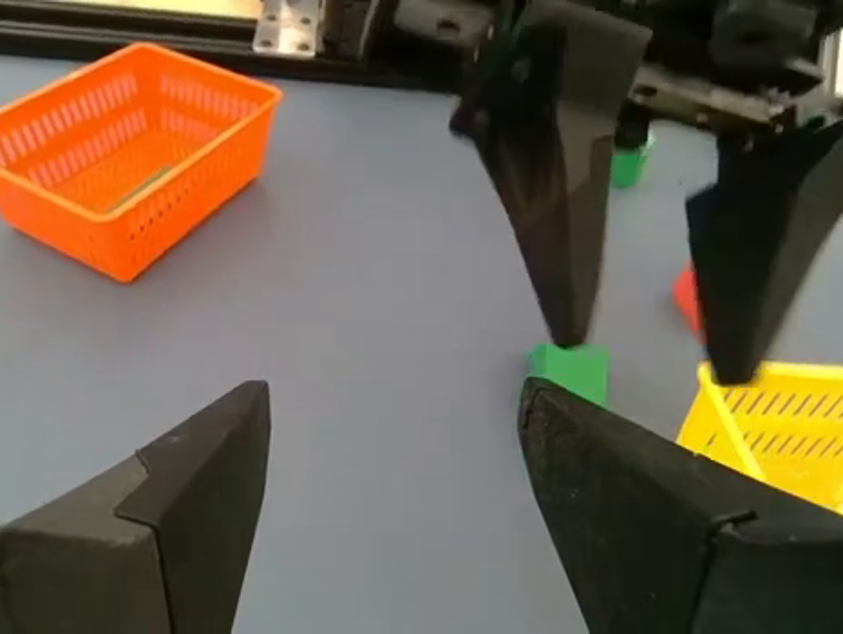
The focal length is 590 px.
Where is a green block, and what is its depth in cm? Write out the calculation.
Position in the image: (574, 368)
Edges: (528, 373), (606, 376)
Apparent size = sqrt((606 - 528)^2 + (376 - 373)^2) = 78 px
Real size ≈ 3.5 cm
Distance = focal length * real size / apparent size = 590 * 3.5 / 78 = 26.5 cm
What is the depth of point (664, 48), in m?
0.161
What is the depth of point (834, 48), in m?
0.443
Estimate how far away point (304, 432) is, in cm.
26.4
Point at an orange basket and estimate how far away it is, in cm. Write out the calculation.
Position in the image: (107, 162)
Edges: (14, 227), (209, 65)
Apparent size = sqrt((209 - 14)^2 + (227 - 65)^2) = 254 px
Real size ≈ 15.1 cm
Distance = focal length * real size / apparent size = 590 * 15.1 / 254 = 35.1 cm
